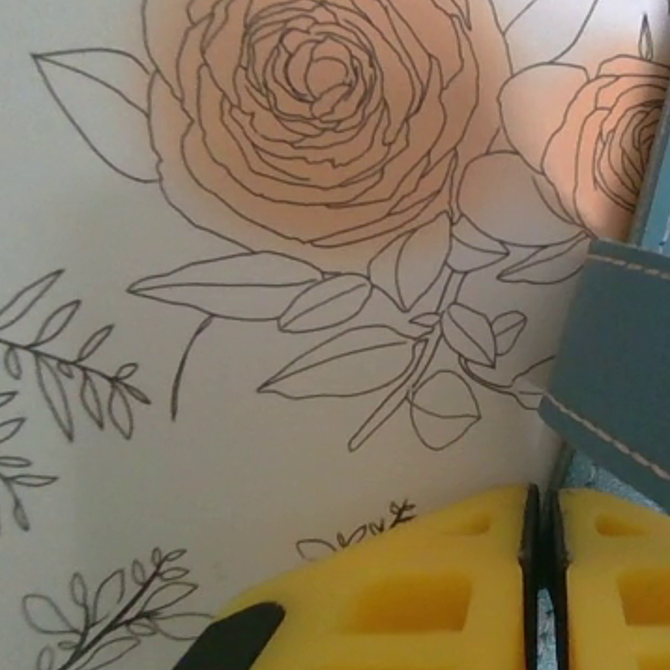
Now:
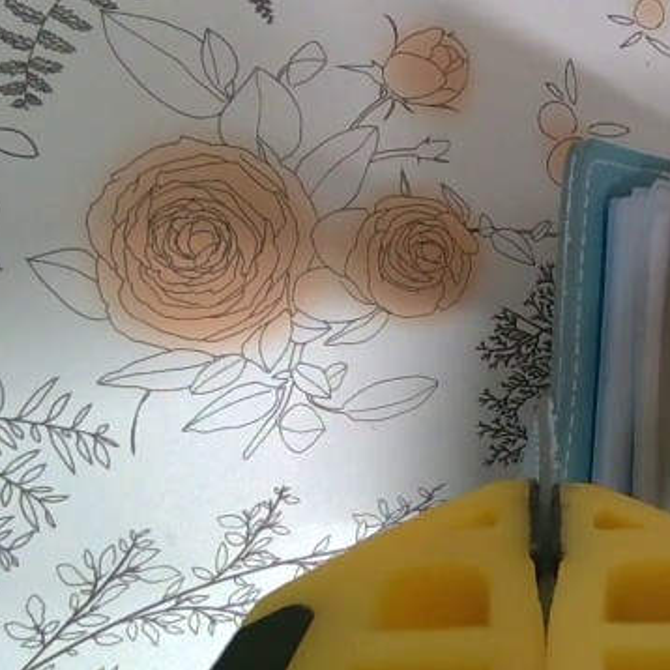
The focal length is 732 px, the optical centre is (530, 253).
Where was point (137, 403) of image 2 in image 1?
[190, 334]
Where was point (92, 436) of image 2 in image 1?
[108, 381]
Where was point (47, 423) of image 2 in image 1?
[35, 349]
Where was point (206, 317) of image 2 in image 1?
[319, 204]
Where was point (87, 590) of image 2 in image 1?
[69, 643]
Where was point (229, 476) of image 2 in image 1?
[323, 475]
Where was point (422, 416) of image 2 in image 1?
hidden
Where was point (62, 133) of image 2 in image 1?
out of view
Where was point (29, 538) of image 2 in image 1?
out of view
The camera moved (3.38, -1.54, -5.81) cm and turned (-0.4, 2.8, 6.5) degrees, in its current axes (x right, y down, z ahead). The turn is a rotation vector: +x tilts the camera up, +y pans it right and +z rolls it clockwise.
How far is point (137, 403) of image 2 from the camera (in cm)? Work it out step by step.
Match in image 1: (190, 334)
Lens distortion: small
With the camera's turn undone = (190, 334) rotated by (0.4, -2.8, -6.5) degrees = (157, 372)
Parallax in y = 372 - 403 = -31 px
Pixels from centre = 372 - 253 = 119 px
Depth = (focal length · move down - pixels from centre · move ahead) / parallax = (732 · (-1.54) - 119 · (-5.81)) / (-31) = (-1127.28 - (-691.39)) / (-31) = -435.89 / (-31) = 14.1 cm
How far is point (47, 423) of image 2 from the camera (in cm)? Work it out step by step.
Match in image 1: (35, 349)
Lens distortion: too large to triangulate
Estimated depth ≈ 13.0 cm
